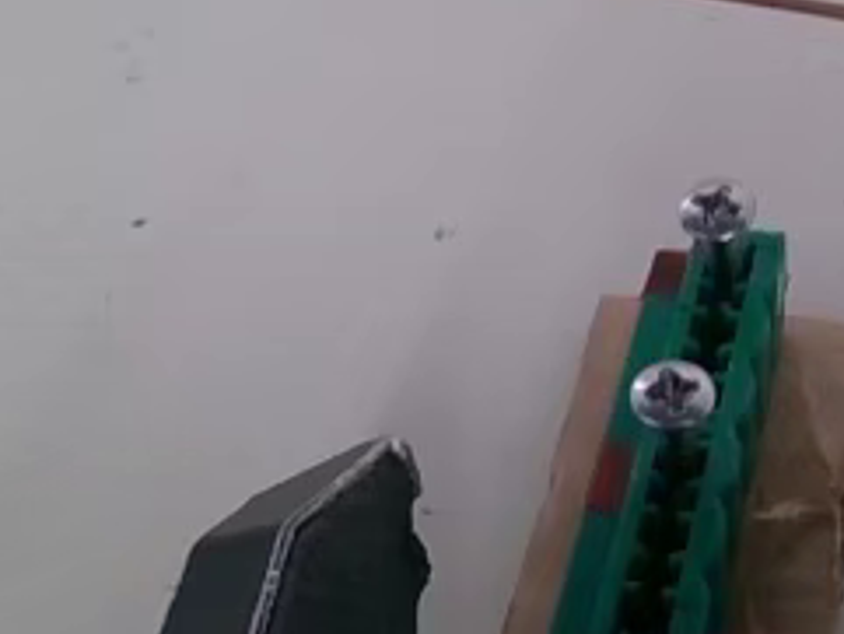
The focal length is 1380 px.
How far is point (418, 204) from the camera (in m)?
0.141
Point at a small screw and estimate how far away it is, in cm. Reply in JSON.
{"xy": [674, 394], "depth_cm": 10.1}
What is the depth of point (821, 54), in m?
0.142
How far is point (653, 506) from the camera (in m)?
0.095
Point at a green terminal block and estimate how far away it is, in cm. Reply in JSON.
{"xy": [642, 604], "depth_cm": 9.2}
